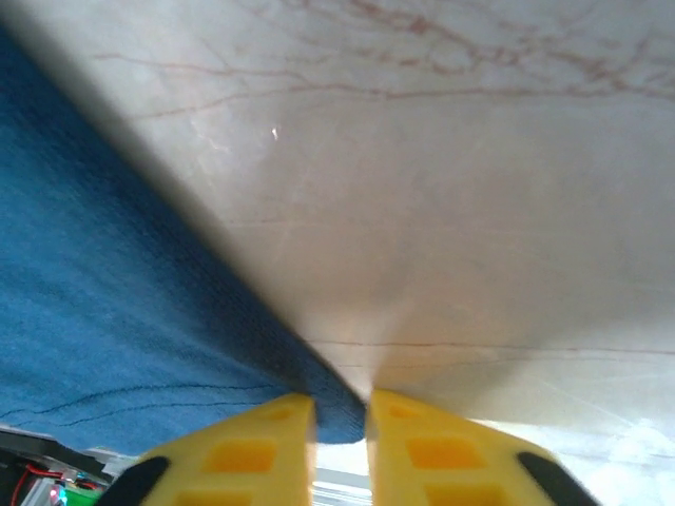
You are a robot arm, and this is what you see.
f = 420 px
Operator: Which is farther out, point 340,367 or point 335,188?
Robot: Probably point 340,367.
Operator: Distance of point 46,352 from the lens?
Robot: Estimated at 0.098 m.
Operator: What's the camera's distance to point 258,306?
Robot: Depth: 0.071 m.
